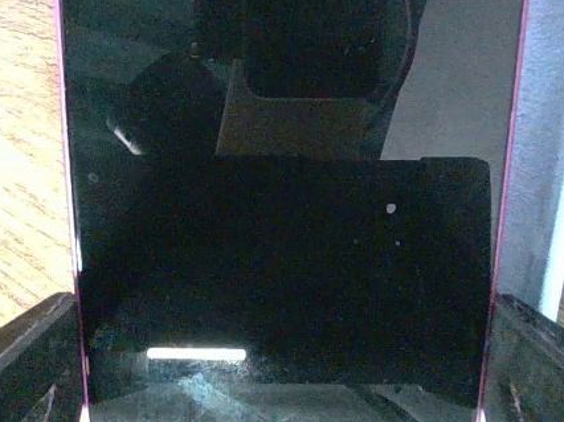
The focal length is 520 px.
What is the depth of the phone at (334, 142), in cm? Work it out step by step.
True span ≈ 6.9 cm
Endpoints: (66, 142), (509, 142)
Apparent span = 509 - 66 = 443 px
Distance from the camera = focal length × true span / apparent span = 520 × 6.9 / 443 = 8.1 cm
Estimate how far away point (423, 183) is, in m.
0.08
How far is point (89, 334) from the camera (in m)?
0.09
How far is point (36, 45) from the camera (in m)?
0.14
